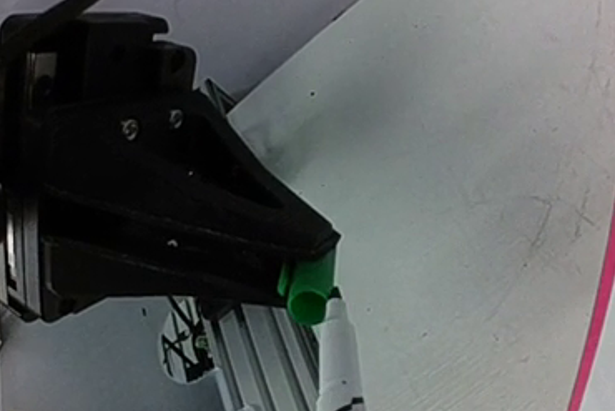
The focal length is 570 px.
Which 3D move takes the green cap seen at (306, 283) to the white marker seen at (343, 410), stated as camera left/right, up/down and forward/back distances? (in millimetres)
9 millimetres to the right, then 19 millimetres down, then 39 millimetres back
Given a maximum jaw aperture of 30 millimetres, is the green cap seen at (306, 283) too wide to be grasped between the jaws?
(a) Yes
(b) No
(b)
